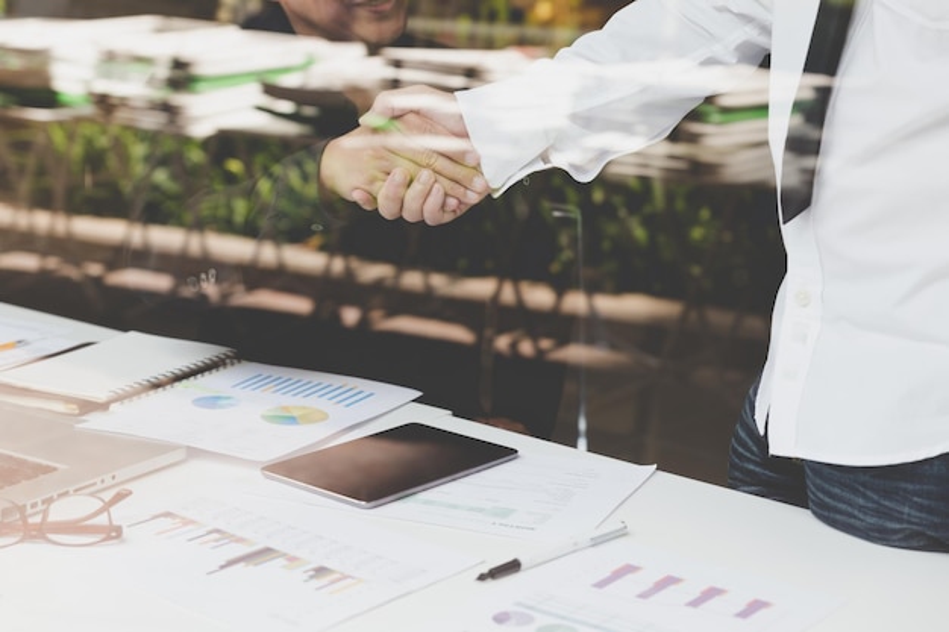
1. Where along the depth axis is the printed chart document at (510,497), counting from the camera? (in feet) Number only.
5.1
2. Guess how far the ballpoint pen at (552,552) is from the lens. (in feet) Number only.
4.8
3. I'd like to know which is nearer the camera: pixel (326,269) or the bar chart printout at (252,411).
bar chart printout at (252,411)
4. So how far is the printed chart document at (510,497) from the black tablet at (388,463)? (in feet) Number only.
0.4
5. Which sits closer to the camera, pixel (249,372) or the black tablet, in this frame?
black tablet
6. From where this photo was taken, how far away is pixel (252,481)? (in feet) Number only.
5.2
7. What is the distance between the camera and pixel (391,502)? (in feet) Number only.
5.1
